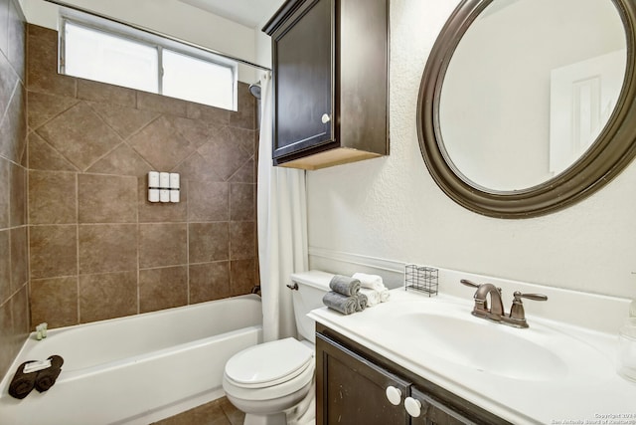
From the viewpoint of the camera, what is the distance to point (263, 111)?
1.86 m

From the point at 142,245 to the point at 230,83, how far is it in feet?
5.34

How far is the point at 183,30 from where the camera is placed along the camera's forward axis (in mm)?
2178

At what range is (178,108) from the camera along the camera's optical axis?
2.17m

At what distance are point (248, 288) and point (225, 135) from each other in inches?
55.6

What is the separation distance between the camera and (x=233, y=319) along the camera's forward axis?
7.65ft

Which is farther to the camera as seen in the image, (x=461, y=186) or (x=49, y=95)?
(x=49, y=95)

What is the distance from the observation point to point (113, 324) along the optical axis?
6.15 feet

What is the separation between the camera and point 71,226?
1800 mm

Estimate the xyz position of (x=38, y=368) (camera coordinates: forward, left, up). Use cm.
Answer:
(128, 134, -74)

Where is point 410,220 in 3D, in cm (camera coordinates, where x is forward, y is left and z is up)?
(126, -44, -4)

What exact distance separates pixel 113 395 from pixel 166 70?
229cm

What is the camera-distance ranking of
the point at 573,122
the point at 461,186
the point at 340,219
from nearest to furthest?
the point at 573,122, the point at 461,186, the point at 340,219

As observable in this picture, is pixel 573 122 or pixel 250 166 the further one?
pixel 250 166

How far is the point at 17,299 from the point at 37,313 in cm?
34

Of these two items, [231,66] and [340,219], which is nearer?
[340,219]

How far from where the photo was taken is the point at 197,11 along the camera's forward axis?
2230 mm

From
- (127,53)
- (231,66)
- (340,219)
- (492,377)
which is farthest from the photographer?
(231,66)

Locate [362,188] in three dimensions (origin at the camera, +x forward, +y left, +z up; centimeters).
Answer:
(150, -25, 13)

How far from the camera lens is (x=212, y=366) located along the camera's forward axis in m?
1.68

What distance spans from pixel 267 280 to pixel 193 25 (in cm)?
216

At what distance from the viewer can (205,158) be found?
7.49ft

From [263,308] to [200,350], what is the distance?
443 mm
